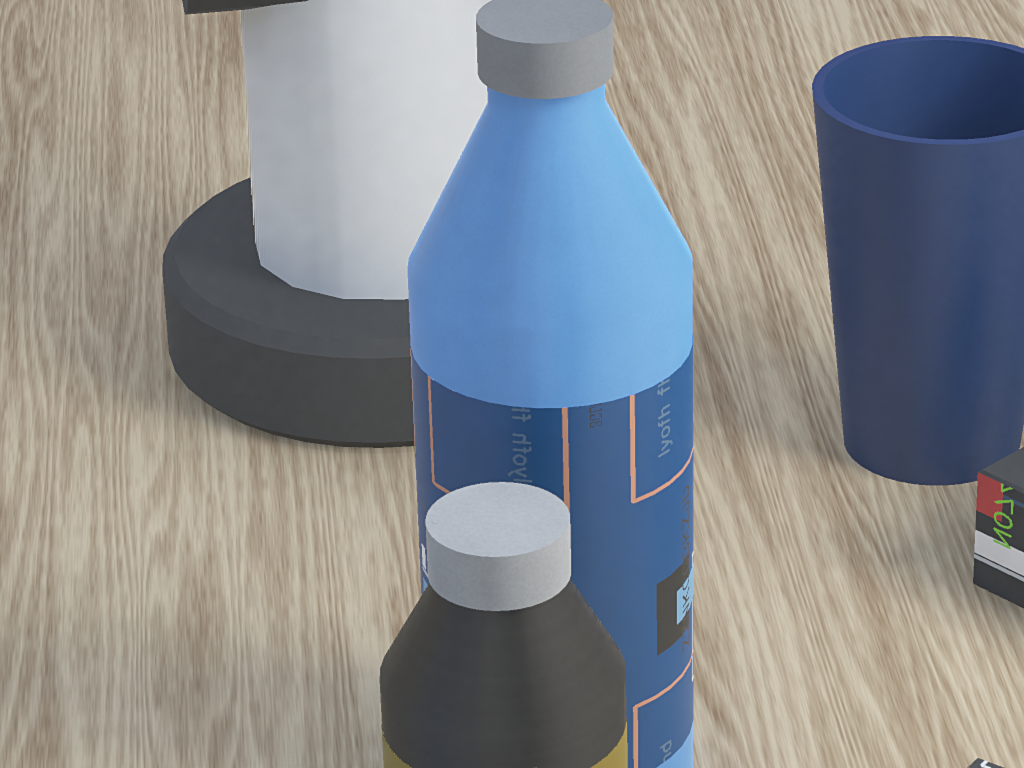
| farther from lens, the cup at [926, 251] or the bottle at [567, 344] | cup |
| true distance the bottle at [567, 344] to the cup at [926, 251] (m) | 0.19 |
| measured depth of the point at [497, 463] (m) | 0.80 |
